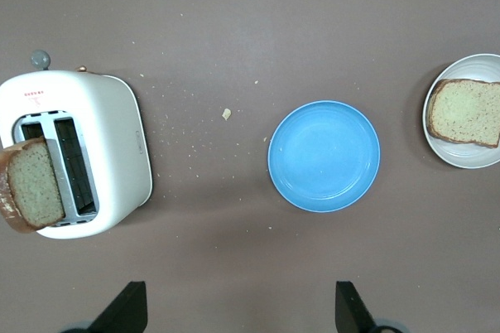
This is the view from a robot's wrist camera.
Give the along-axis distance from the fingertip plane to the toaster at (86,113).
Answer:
around 24.8 cm
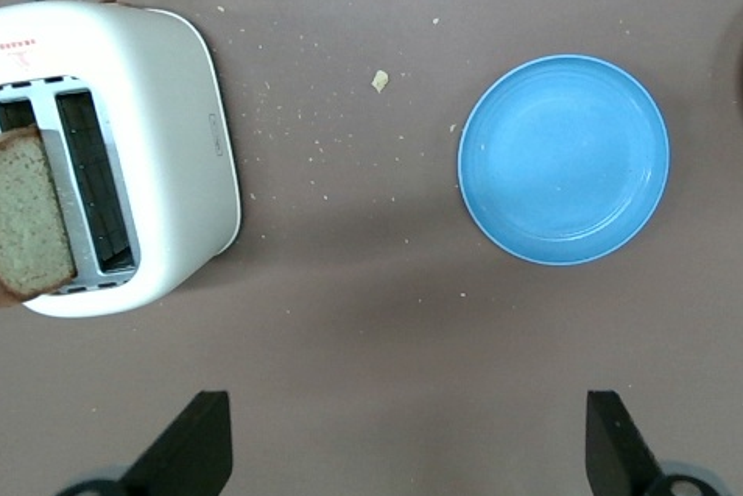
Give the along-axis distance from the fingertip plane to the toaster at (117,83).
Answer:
around 24.8 cm
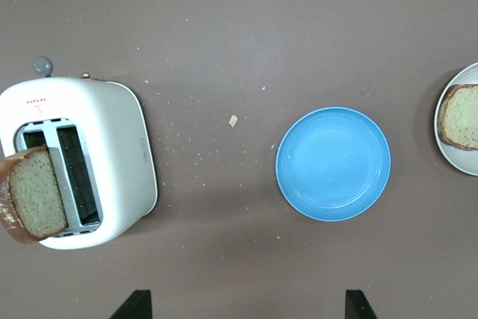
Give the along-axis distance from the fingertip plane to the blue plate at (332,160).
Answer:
around 41.9 cm
